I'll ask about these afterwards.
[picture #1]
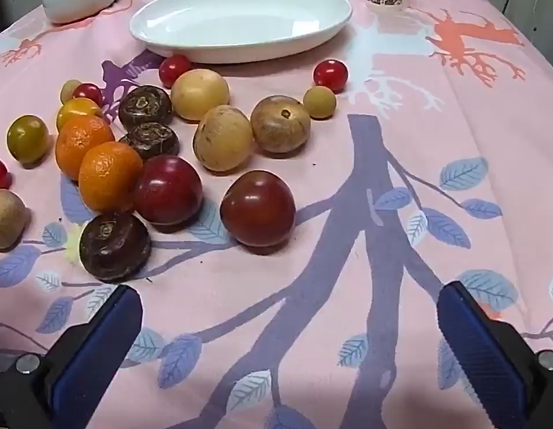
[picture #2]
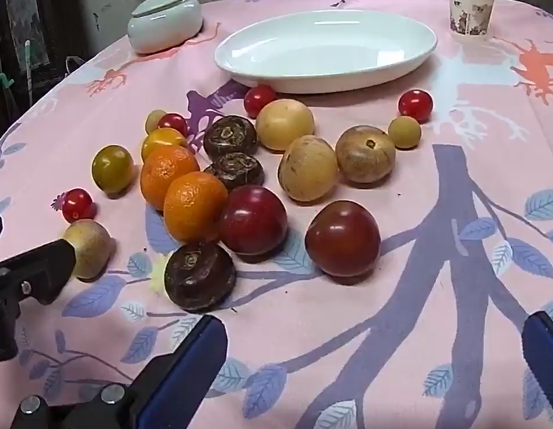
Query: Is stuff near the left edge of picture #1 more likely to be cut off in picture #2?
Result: no
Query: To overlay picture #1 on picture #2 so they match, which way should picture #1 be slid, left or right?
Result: right
